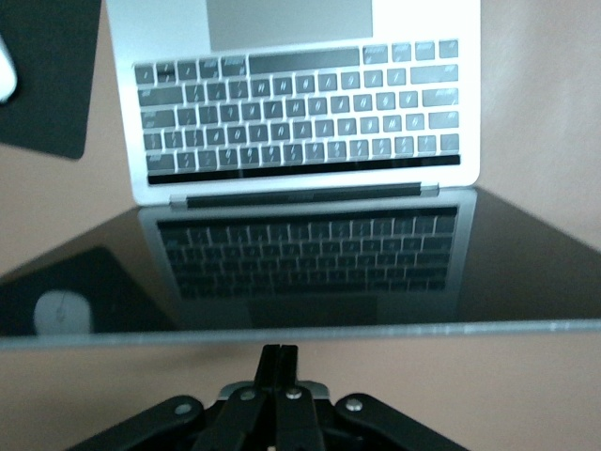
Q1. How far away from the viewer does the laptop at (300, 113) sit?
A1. It's 0.304 meters away.

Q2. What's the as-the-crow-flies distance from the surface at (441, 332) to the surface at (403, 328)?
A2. I'd say 0.013 meters.

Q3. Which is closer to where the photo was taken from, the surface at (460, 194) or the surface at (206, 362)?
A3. The surface at (460, 194) is the nearer one.

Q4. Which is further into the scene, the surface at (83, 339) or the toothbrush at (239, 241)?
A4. I can't spot any toothbrush.

